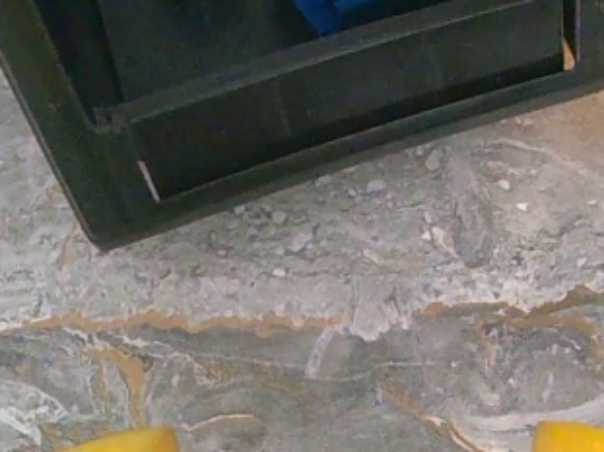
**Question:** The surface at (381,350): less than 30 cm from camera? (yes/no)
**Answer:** Yes

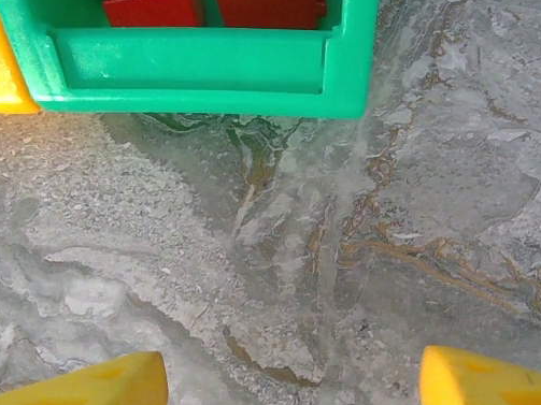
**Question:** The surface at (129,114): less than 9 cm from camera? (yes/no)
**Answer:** No

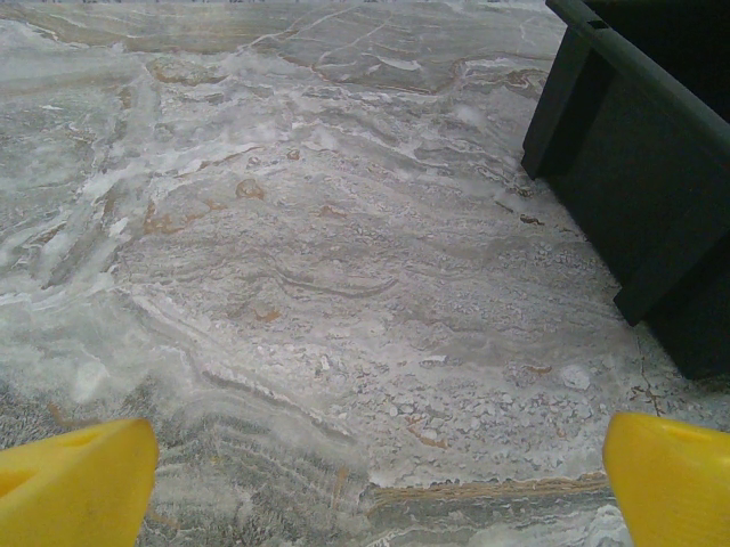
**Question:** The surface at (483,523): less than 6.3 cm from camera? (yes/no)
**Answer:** No

